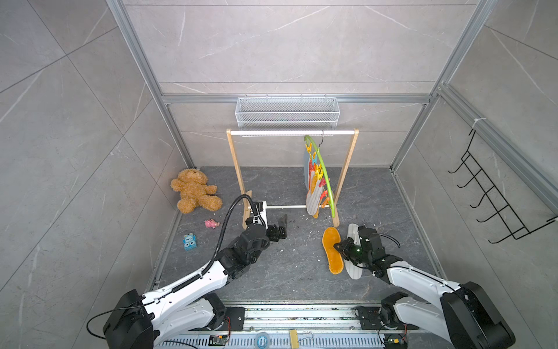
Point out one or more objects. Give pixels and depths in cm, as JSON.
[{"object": "brown teddy bear", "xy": [198, 193], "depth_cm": 102.5}, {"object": "small blue toy", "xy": [190, 239], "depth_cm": 92.8}, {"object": "small pink toy", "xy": [210, 223], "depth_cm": 96.5}]
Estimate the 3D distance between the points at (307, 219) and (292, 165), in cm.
36.8
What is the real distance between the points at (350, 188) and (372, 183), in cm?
13.0
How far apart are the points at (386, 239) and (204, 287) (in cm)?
78.7
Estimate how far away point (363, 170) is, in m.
1.229
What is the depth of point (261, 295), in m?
0.805
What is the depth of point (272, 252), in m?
0.909
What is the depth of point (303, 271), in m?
0.862
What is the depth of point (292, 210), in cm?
104.6
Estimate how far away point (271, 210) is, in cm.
104.3
